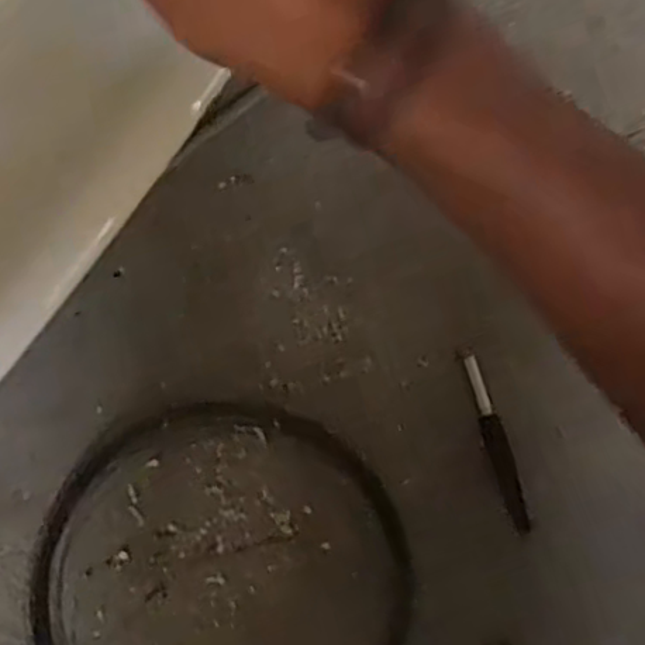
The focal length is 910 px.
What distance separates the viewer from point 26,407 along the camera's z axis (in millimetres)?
761

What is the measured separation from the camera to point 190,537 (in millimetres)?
717

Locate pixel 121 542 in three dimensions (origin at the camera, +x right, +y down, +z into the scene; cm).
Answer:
(-16.1, 17.6, 71.5)

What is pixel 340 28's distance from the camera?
0.251m

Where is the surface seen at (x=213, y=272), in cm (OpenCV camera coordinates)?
(-10.1, -4.5, 82.7)

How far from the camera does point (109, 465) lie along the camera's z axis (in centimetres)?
74.4

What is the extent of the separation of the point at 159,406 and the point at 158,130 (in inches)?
14.08

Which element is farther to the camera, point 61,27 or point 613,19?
point 613,19

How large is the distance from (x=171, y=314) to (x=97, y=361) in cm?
7.6

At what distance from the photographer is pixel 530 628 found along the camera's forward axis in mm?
695

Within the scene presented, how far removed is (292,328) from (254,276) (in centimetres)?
6.3

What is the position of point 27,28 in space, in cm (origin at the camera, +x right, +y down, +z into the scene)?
(-10.9, -10.8, 33.1)

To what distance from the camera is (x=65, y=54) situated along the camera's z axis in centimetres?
35.9

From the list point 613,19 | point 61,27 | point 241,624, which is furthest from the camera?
point 613,19

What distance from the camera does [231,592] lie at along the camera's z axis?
702 mm

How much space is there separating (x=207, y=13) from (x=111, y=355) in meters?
0.568

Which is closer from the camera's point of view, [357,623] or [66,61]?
[66,61]

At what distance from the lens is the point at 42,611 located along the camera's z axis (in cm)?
69.2

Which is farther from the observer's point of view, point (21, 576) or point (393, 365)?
point (393, 365)

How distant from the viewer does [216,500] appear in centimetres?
72.9

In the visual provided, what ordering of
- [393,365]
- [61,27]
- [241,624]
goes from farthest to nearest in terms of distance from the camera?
[393,365] → [241,624] → [61,27]

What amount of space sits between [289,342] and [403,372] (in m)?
0.102

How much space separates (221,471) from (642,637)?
337 millimetres
